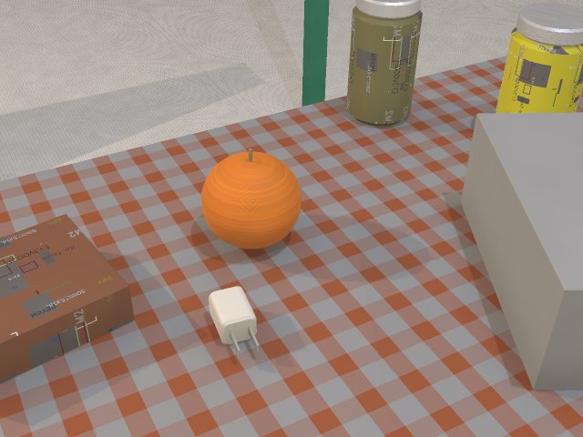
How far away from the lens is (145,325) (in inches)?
20.21

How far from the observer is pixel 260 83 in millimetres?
2322

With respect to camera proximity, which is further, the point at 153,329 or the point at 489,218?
the point at 489,218

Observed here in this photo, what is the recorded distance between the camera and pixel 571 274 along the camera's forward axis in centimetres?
43.0

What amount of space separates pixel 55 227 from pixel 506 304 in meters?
0.33

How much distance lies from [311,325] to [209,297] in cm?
7.2

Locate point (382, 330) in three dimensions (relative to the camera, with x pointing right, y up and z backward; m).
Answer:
(0.062, -0.077, -0.512)

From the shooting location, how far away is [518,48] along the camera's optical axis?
64.0cm

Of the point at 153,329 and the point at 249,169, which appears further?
the point at 249,169

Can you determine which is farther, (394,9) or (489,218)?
(394,9)

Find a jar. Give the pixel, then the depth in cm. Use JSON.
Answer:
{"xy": [544, 61], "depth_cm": 62.8}

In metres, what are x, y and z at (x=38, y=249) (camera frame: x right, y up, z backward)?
(-0.178, -0.022, -0.525)

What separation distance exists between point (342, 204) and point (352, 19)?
0.609ft

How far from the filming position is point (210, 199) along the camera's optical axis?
0.55 meters

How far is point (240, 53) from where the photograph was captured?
2498 millimetres

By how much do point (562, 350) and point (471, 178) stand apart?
0.620 ft

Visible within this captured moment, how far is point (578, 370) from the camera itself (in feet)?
1.51

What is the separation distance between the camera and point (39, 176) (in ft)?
2.16
